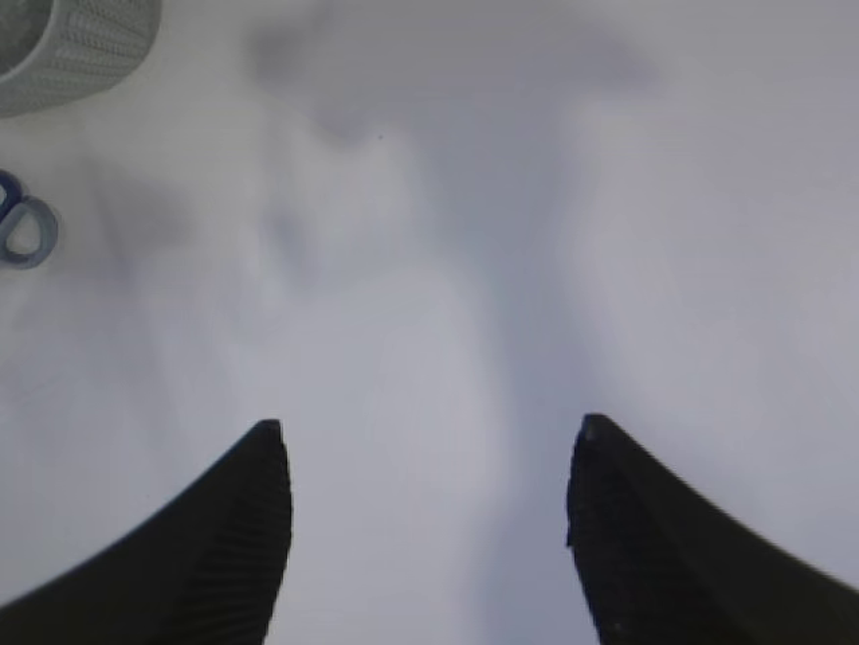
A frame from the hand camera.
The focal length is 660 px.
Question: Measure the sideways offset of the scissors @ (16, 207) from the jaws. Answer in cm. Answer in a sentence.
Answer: Taken left-right from the claw, the scissors @ (16, 207) is located 19.0 cm left.

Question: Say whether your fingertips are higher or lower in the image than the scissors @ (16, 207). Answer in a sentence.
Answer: In the image, the fingertips appear lower than the scissors @ (16, 207).

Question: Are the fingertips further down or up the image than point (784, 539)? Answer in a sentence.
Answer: In the image, the fingertips appear further up.

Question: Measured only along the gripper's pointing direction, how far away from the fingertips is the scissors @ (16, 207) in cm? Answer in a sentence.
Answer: The approach depth from the fingertips to the scissors @ (16, 207) is about 21.0 cm.

